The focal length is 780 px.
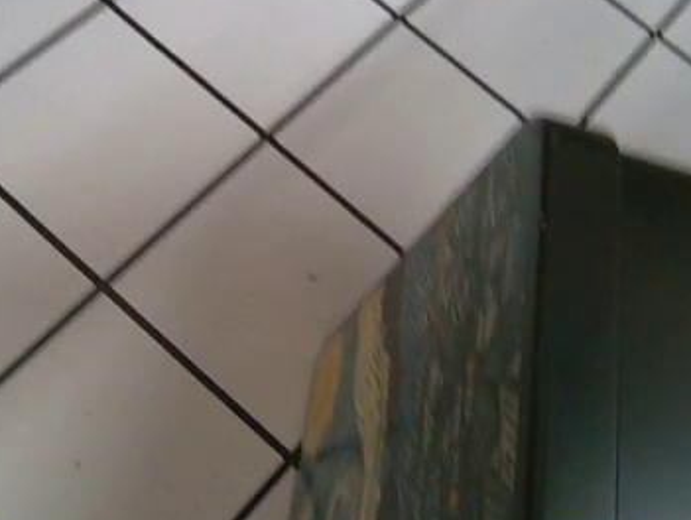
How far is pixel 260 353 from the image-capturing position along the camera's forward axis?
0.31 metres

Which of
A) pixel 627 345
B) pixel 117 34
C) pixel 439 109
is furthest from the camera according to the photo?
pixel 439 109

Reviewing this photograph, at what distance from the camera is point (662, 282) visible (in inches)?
5.85

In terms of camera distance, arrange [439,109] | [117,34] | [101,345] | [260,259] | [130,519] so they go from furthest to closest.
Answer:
[439,109] → [117,34] → [260,259] → [101,345] → [130,519]

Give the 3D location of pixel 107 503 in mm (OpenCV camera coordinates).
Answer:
(-86, 87, 269)

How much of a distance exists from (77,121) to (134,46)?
4.7 cm

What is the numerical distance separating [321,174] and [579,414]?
9.06 inches

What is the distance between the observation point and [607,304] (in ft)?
0.46

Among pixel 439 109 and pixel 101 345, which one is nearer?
pixel 101 345

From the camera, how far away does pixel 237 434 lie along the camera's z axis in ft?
0.96

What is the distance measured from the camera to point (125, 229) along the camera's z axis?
31.3 centimetres

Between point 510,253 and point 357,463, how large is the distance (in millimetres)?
91

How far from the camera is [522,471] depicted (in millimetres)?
126

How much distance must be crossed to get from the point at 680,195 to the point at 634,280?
0.077ft

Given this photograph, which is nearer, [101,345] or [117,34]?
[101,345]

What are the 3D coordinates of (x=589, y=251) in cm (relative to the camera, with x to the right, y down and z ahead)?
(4.3, -0.1, 14.4)

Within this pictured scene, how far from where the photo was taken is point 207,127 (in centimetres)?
34.1

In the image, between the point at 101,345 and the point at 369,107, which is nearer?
the point at 101,345

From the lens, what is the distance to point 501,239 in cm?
15.7

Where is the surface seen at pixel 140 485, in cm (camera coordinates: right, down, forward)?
(-7.5, 8.2, 27.5)

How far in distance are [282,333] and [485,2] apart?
0.21m

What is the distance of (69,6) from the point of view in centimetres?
34.8

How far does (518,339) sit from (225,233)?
0.20 metres
